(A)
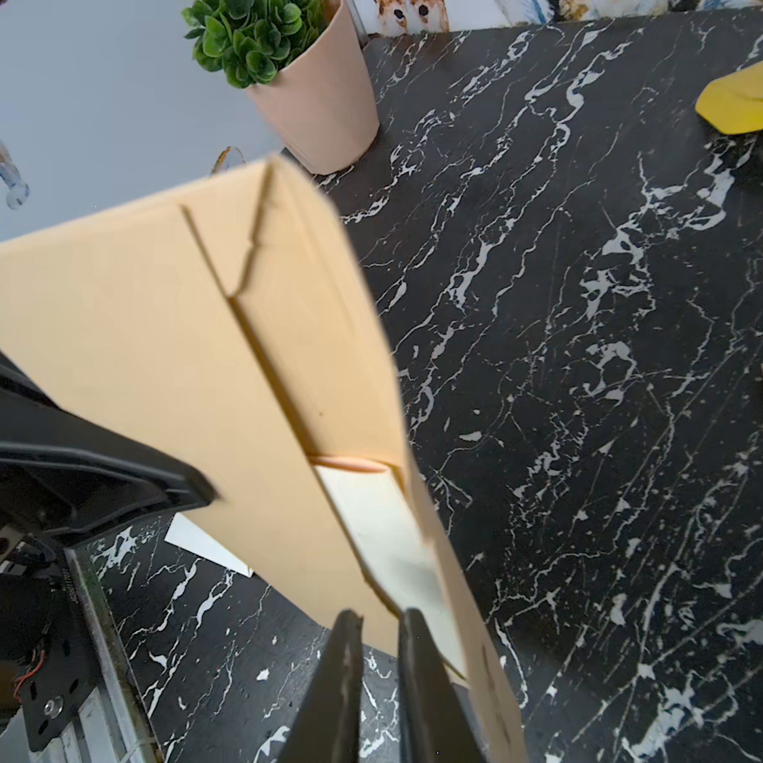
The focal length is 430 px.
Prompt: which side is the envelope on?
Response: Left

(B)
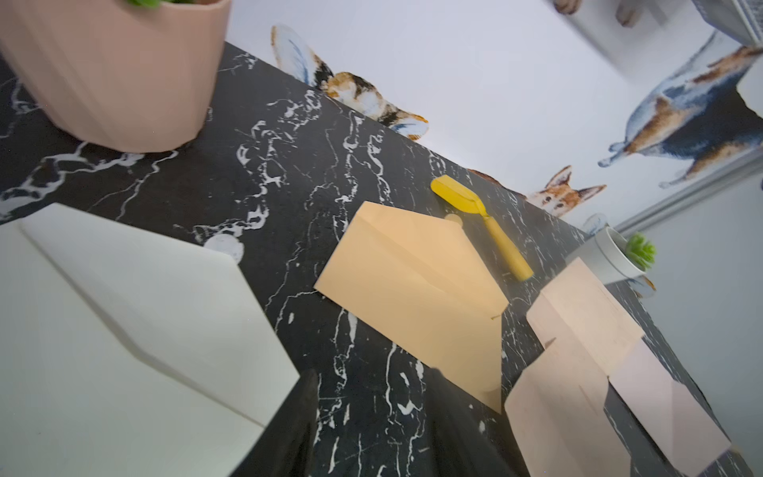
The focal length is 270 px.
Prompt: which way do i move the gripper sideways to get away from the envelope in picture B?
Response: Left

